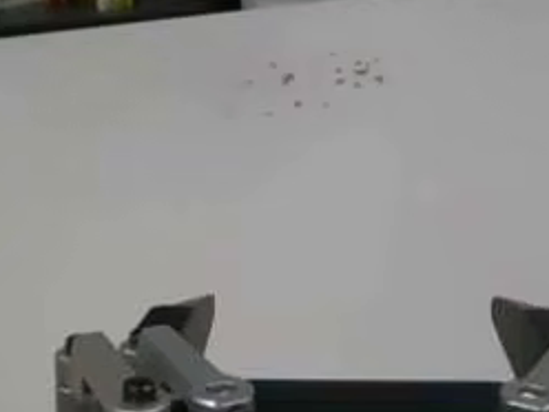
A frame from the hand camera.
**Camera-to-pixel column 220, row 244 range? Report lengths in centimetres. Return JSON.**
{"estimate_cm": 39.1}

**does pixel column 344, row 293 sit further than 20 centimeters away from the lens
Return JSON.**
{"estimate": true}

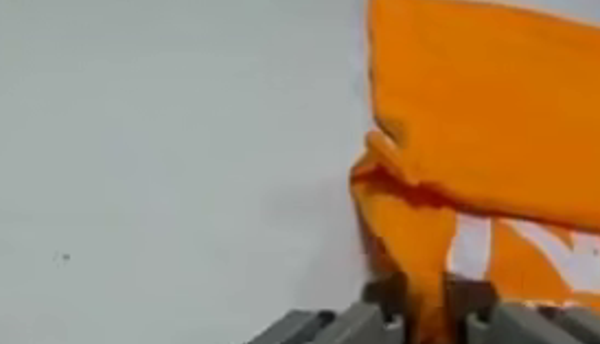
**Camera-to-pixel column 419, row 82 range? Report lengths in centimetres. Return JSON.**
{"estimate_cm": 36.2}

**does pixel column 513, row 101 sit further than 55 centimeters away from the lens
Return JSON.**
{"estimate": false}

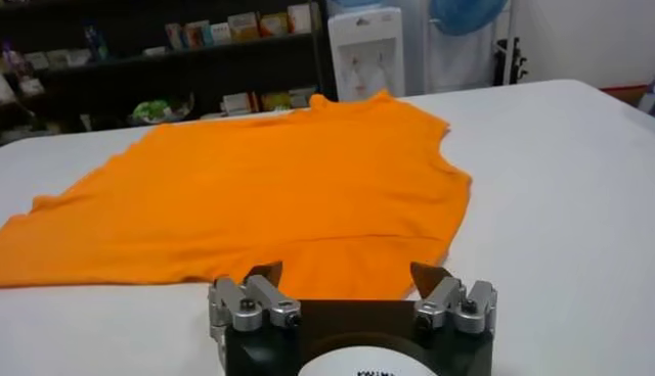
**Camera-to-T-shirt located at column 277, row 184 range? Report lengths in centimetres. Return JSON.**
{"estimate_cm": 40.3}

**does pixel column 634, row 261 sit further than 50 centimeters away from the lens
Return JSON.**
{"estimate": false}

